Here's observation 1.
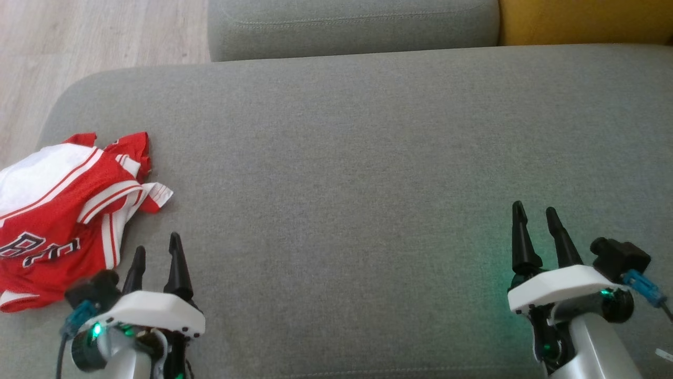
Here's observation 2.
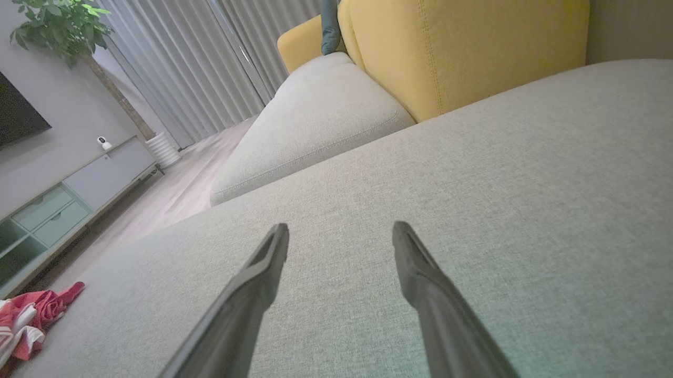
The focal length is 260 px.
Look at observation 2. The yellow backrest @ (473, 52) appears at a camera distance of 438 mm.
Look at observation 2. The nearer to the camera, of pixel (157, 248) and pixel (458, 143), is pixel (458, 143).
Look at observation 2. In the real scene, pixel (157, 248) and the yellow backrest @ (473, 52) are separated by 618 mm, point to point.
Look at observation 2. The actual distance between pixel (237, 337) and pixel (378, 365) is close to 112 mm.
